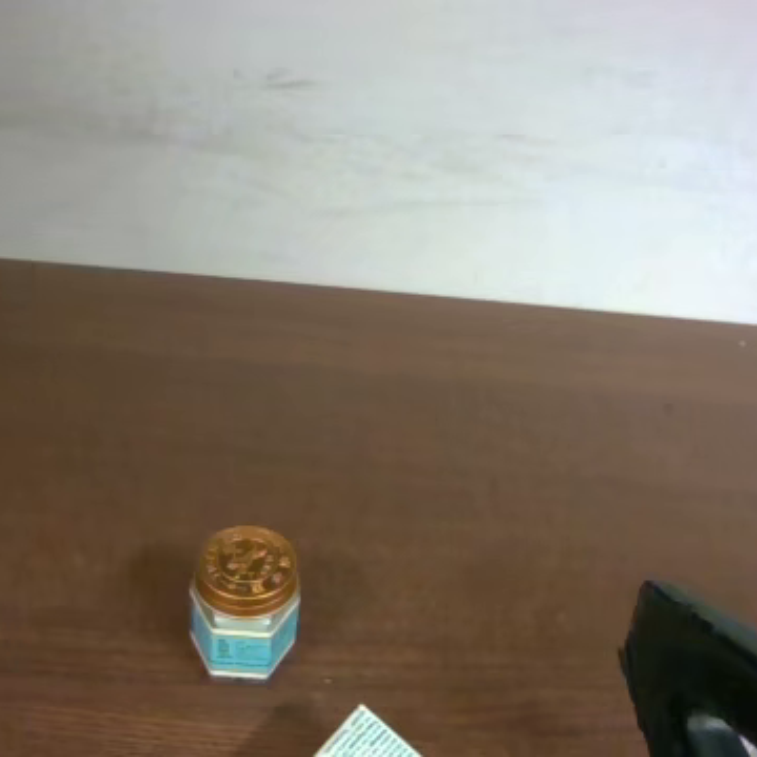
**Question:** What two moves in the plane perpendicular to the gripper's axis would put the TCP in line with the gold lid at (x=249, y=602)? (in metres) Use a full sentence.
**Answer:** The sideways and vertical offset from the gripper's axis to the gold lid at (x=249, y=602) is 0.020 m to the left and 0.112 m down.

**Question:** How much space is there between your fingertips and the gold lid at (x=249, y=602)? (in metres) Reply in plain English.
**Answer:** Straight-line range from the fingertips to the gold lid at (x=249, y=602): 0.166 m.

